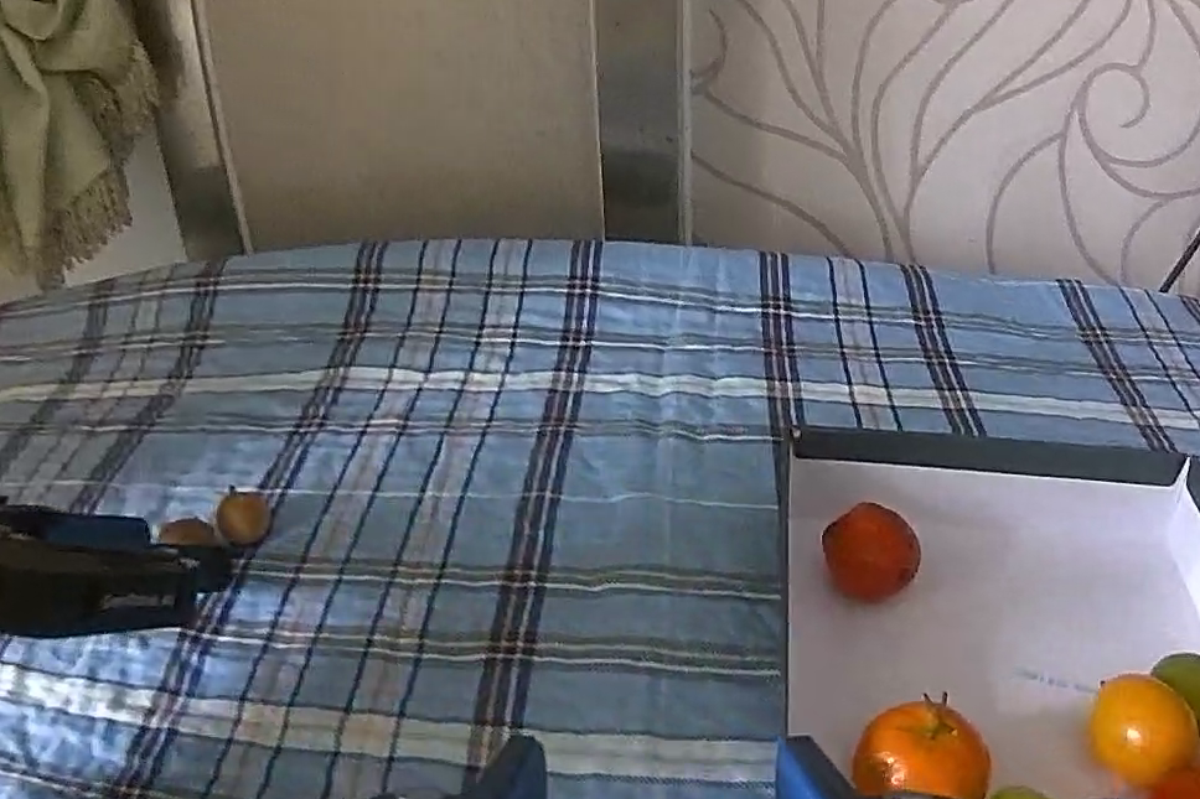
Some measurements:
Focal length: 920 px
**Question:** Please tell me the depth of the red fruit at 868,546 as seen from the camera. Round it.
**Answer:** I'd say 0.31 meters.

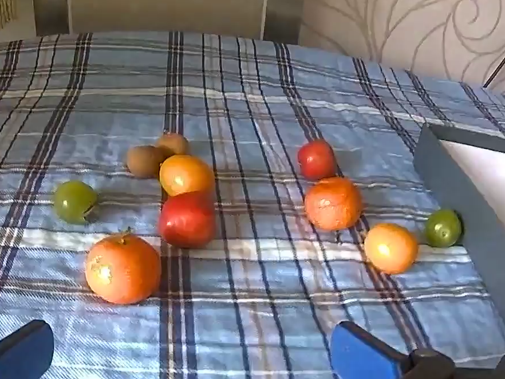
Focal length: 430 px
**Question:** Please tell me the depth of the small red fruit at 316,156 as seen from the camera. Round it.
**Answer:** I'd say 0.31 meters.

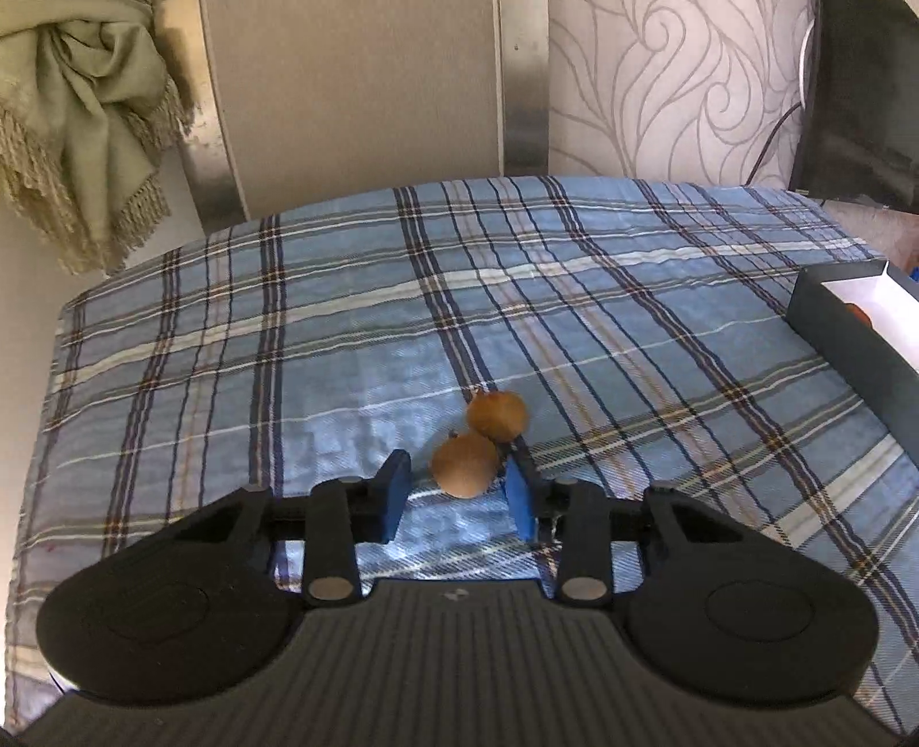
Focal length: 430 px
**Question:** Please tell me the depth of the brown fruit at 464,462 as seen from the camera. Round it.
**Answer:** I'd say 0.15 meters.

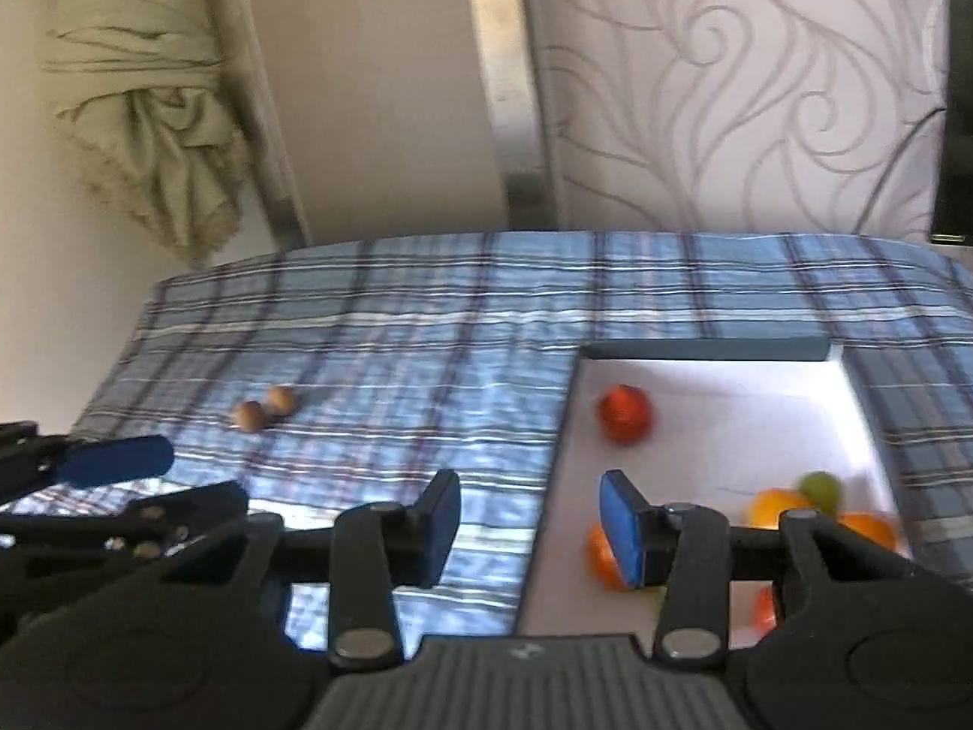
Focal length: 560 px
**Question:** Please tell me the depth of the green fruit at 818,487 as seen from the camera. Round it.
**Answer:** I'd say 0.24 meters.

